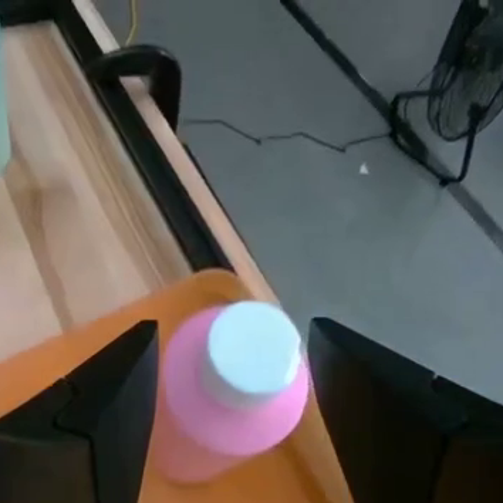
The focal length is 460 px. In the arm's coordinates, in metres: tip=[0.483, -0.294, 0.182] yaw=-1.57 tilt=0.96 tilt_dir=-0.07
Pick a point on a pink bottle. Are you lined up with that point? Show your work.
Pink bottle: at (230, 391)
Going straight down, the gripper lands at: (229, 362)
Gap right in the image: about 0.001 m
Gap up in the image: about -0.007 m
Image right, in the arm's axes = (cos(yaw), sin(yaw)) = (cos(-1.57), sin(-1.57)) = (0.001, -1.000)
Image up, in the arm's axes = (-sin(yaw), cos(yaw)) = (1.000, 0.001)
Move = gap right * image right + gap up * image up = 0.001 * (0.001, -1.000) + (-0.007) * (1.000, 0.001) = (-0.007, -0.001) m
New position = tip + move = (0.483, -0.294) + (-0.007, -0.001) = (0.476, -0.295) m
Distance to move = sqrt((-0.007)^2 + (-0.001)^2) = 0.007 m
Lined up (within 0.02 m)? 0.007 < 0.02, so yes
